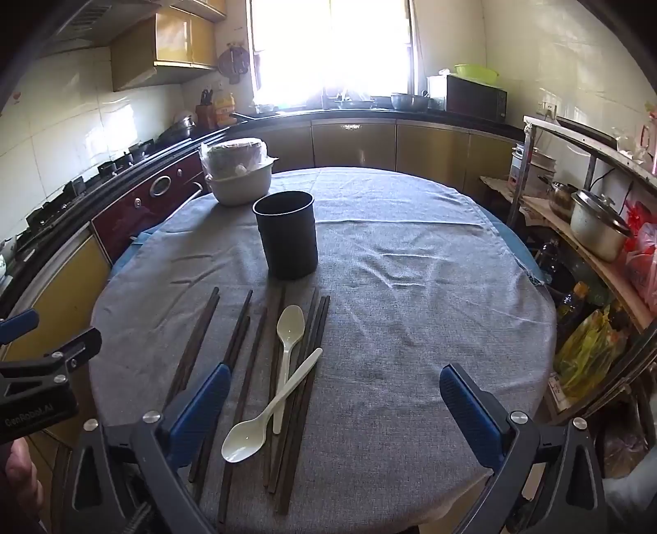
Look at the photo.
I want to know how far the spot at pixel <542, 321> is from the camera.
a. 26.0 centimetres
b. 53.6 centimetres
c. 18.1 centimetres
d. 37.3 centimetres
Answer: a.
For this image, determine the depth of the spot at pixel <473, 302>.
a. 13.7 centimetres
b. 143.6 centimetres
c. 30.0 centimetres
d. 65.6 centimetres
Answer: c.
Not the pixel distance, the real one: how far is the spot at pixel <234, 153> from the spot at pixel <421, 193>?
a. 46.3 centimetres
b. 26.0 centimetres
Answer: a.
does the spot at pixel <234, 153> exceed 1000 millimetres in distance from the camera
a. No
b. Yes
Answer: a.
